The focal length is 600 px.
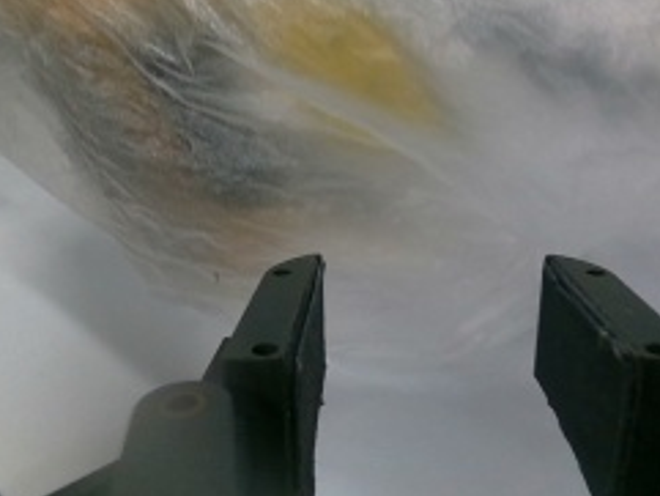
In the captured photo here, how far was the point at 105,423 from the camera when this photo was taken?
232 mm

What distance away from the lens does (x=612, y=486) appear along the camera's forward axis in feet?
0.239

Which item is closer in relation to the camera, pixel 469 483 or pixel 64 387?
pixel 469 483

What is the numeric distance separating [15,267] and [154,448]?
11.77 inches

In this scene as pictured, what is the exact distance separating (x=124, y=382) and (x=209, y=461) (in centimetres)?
19.9

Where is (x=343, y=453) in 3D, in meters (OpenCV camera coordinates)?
(0.005, 0.069, 0.197)

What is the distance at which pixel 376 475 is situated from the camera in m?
0.188

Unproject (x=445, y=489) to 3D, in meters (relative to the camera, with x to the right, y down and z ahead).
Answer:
(0.036, 0.074, 0.179)

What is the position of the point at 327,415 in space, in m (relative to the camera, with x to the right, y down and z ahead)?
(-0.001, 0.059, 0.210)

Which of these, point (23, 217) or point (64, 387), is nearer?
point (64, 387)

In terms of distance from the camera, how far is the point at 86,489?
65 millimetres

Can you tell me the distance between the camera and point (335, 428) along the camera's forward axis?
0.205m

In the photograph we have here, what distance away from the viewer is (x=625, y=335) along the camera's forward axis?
0.241ft

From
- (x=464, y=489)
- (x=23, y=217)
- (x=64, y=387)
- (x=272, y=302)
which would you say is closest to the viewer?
(x=272, y=302)

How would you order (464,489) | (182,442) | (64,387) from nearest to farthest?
(182,442) < (464,489) < (64,387)

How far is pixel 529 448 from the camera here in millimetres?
181

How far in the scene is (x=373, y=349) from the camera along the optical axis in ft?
0.736

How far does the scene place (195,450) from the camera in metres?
0.063

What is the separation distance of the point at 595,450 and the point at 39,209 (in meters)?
0.357

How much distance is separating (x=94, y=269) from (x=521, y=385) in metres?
0.215

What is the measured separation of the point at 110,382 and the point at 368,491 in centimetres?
12.0

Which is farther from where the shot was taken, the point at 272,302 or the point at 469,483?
the point at 469,483

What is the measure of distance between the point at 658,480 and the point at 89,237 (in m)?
0.312
